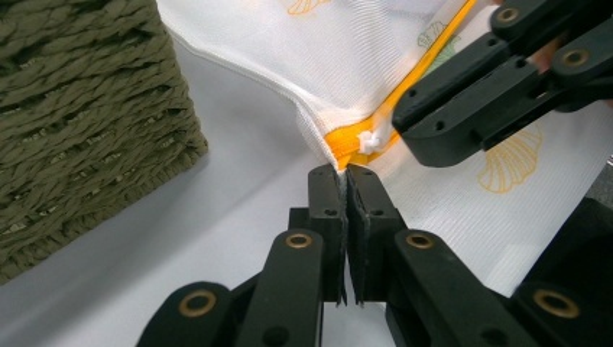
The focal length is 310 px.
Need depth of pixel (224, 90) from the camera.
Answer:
0.153 metres
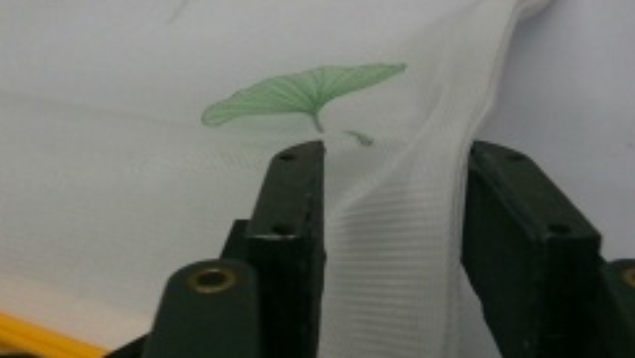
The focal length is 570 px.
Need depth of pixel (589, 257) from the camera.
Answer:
0.069 metres
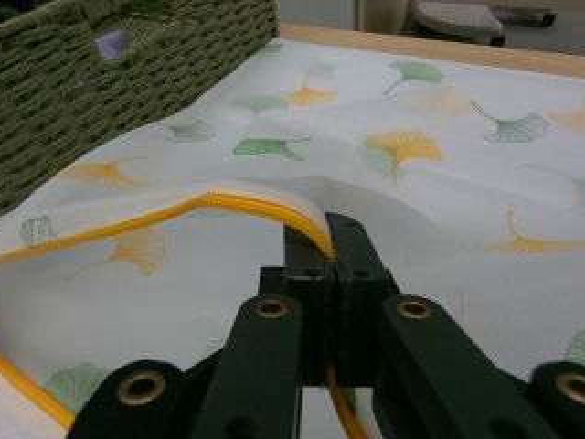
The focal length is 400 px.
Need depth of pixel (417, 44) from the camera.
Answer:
0.433 metres
